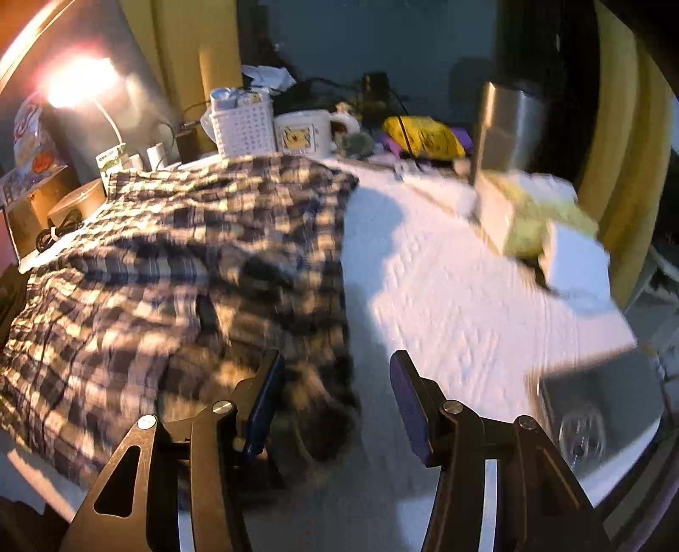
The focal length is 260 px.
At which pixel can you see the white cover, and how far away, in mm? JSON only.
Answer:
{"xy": [459, 297], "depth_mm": 171}

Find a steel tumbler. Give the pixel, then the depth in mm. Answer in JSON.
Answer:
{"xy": [508, 127], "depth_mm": 192}

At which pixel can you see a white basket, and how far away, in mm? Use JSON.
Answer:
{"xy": [243, 125], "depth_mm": 327}

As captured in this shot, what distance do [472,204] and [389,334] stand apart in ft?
0.581

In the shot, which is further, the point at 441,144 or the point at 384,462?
the point at 441,144

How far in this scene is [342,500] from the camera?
91 mm

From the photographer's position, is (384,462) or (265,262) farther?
(265,262)

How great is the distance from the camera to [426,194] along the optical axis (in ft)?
0.882

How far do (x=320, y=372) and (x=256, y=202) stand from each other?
18.0 centimetres

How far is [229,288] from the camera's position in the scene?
5.95 inches

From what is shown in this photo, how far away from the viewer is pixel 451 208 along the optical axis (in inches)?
9.60

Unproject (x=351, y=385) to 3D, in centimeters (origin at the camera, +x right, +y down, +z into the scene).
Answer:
(0.7, 5.0, 13.1)

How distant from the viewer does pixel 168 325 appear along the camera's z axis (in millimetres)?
133

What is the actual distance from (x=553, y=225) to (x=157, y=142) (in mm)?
632

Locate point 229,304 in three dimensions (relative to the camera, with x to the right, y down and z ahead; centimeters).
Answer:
(-6.3, 0.8, 14.5)

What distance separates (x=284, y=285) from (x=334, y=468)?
0.351ft

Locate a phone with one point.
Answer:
(598, 416)

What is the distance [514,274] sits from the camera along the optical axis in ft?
0.601

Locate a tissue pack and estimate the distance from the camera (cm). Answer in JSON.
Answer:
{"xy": [539, 213], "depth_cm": 16.1}

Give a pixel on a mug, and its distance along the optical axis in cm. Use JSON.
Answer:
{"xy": [303, 133], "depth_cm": 35.7}

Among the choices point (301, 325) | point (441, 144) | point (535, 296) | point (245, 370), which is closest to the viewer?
point (245, 370)

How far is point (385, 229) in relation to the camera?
233mm

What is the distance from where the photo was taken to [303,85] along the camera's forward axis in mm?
425
